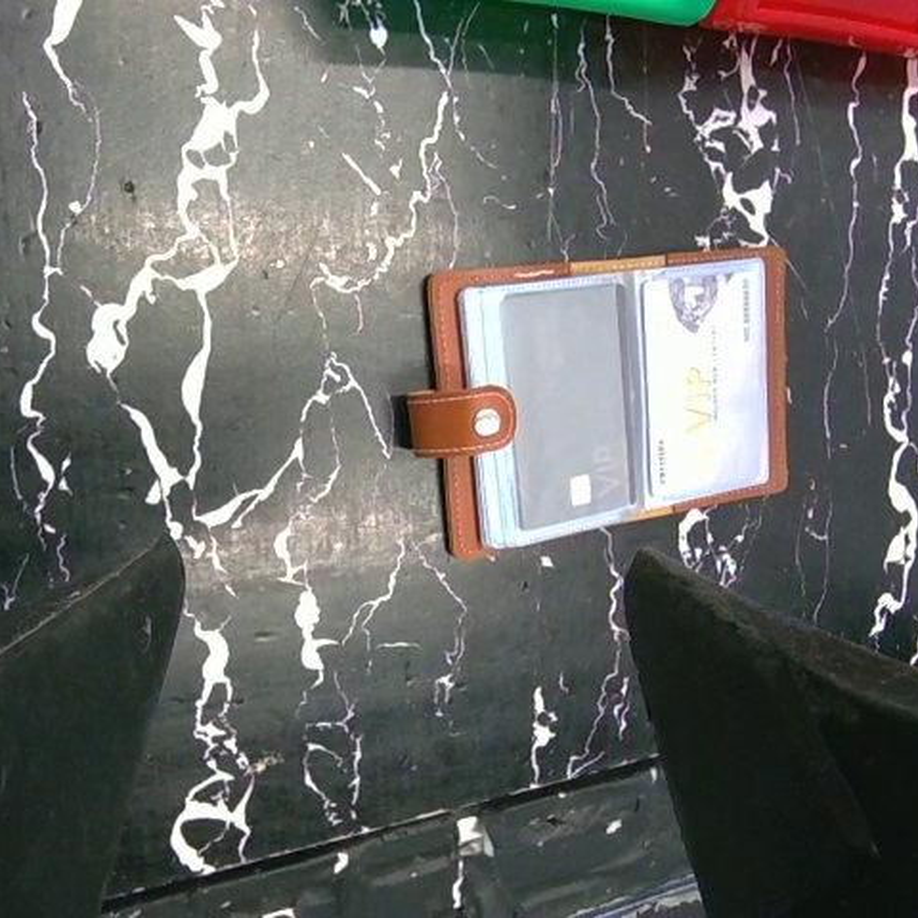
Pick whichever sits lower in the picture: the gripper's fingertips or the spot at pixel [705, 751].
the spot at pixel [705, 751]
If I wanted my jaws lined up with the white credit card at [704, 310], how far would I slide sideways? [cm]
right by 11.7
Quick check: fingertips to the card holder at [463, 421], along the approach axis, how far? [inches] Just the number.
3.4
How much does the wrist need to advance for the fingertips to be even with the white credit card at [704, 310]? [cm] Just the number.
15.4
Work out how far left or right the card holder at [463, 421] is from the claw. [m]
right by 0.019
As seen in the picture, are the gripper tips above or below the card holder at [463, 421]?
below
